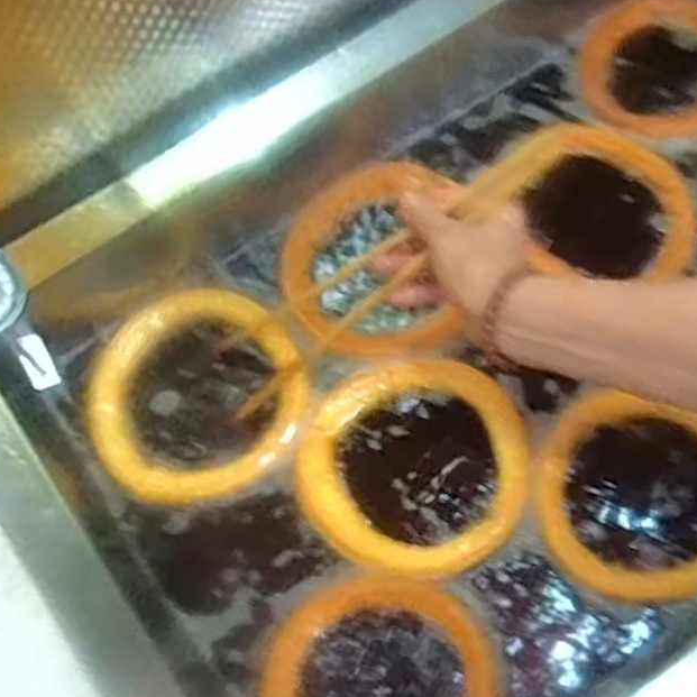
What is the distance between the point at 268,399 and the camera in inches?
27.75

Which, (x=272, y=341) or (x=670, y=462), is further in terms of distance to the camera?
(x=272, y=341)

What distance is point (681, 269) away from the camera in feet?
2.298

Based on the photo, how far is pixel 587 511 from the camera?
63.8 cm

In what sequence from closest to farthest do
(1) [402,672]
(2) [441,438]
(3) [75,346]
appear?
(1) [402,672] < (2) [441,438] < (3) [75,346]

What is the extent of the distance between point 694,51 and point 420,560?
53.6 centimetres

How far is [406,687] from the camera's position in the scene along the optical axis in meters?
0.606

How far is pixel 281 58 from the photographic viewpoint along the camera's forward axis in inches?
29.41

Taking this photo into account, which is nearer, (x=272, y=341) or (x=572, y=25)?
(x=272, y=341)

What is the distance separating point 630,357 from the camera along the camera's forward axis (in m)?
0.433

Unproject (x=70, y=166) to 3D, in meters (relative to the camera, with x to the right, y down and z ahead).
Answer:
(-0.211, -0.141, 0.725)

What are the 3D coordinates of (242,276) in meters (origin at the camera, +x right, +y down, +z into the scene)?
(-0.086, -0.061, 0.776)

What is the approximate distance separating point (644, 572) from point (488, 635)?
0.418ft

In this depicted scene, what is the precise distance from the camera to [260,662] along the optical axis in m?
0.625

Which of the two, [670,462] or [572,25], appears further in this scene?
[572,25]

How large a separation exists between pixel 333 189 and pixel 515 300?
335 mm

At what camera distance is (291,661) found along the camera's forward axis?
2.043ft

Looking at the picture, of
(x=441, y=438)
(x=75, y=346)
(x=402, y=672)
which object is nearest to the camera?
(x=402, y=672)

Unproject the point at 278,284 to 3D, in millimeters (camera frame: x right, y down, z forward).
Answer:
(-55, -54, 762)

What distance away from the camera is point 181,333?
29.10 inches

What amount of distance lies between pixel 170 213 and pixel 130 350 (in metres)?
0.118

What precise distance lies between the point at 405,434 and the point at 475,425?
0.056 metres

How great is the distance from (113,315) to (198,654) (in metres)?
0.295
